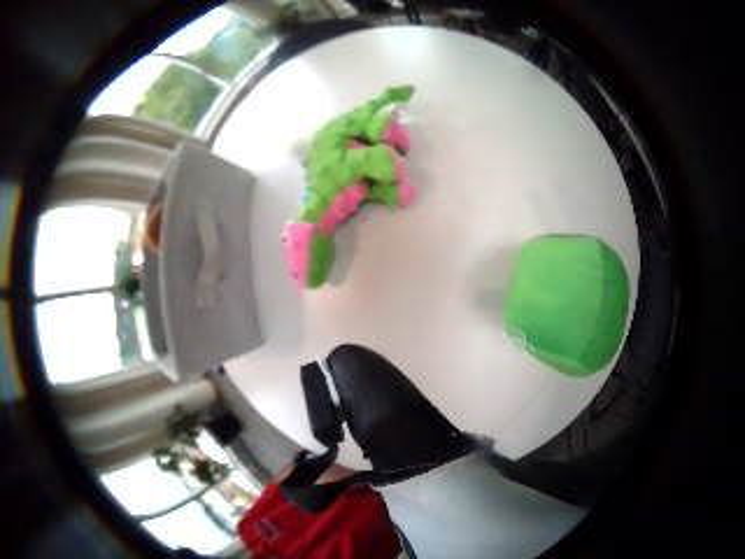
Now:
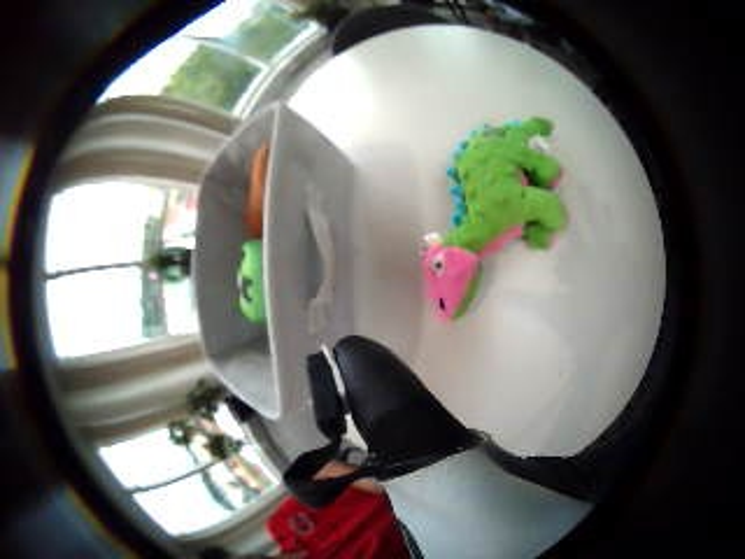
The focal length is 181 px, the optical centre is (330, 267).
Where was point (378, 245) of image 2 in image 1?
[266, 237]
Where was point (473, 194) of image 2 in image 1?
[312, 173]
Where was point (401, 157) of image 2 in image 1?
[284, 160]
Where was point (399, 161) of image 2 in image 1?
[282, 165]
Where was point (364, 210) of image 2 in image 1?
[258, 211]
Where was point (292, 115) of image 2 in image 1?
[187, 145]
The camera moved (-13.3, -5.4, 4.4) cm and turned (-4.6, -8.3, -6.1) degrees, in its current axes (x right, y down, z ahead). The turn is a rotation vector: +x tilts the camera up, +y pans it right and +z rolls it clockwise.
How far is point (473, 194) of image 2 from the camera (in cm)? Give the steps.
Match in image 1: (312, 173)
Lens distortion: too large to triangulate
Depth by eye ≈ 15.1 cm
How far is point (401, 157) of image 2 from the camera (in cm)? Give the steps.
Match in image 1: (284, 160)
Lens distortion: too large to triangulate
Depth by eye ≈ 24.8 cm
